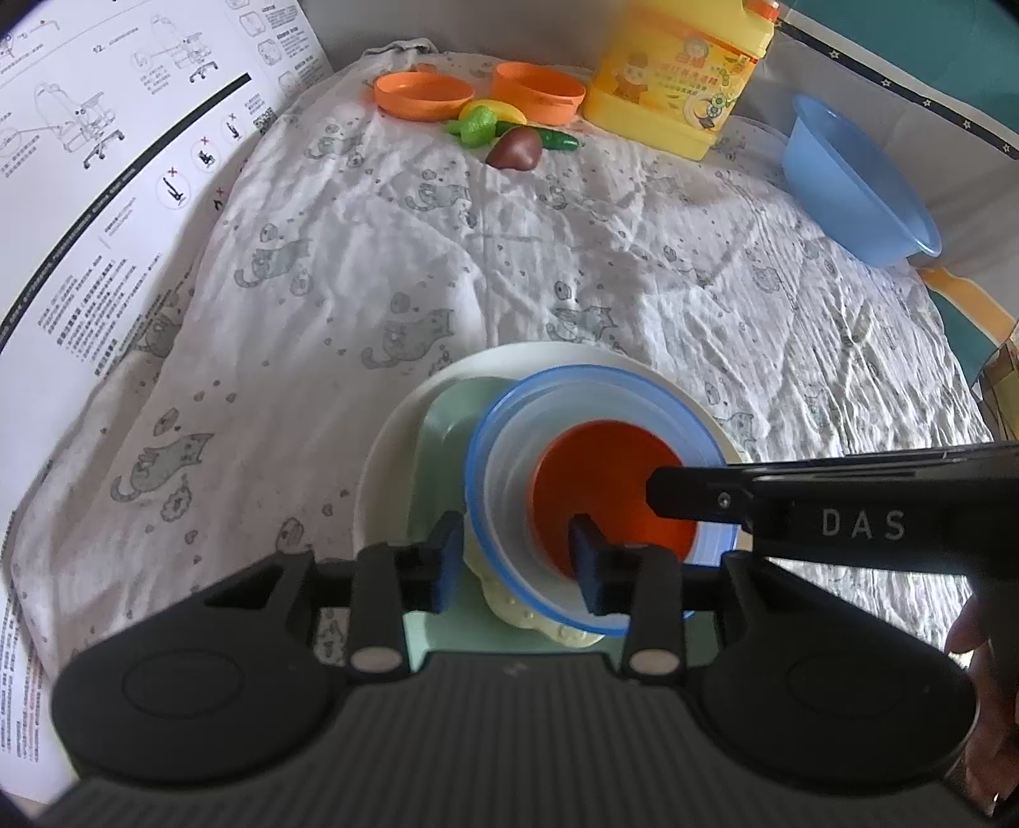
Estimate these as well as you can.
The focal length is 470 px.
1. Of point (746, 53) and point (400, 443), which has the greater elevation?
point (746, 53)
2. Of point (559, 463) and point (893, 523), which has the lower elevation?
point (559, 463)
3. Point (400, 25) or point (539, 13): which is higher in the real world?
point (539, 13)
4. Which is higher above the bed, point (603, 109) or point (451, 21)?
point (451, 21)
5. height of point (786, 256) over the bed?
~0.0 cm
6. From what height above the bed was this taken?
~19.8 cm
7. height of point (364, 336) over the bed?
~0.0 cm
